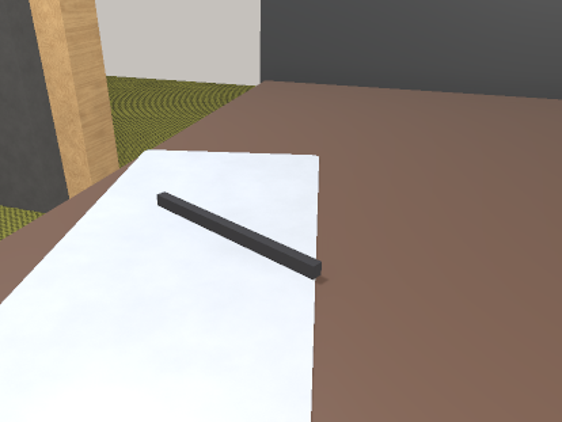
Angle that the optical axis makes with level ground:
25 deg
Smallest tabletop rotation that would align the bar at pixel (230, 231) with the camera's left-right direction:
42 deg
